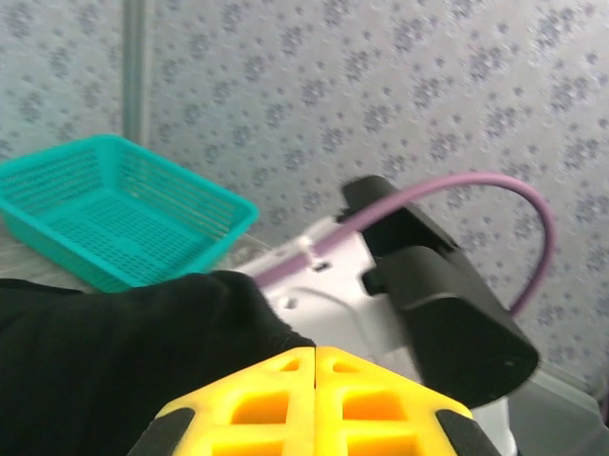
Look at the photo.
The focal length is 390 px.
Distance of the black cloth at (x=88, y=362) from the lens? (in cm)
15.6 centimeters
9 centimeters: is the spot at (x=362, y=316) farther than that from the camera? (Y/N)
Y
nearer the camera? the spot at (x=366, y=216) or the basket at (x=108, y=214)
the spot at (x=366, y=216)
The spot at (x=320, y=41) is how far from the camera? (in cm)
60.7 centimeters
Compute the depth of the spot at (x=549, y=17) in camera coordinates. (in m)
0.483 meters
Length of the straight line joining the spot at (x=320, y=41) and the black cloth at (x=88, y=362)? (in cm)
58.1 centimeters
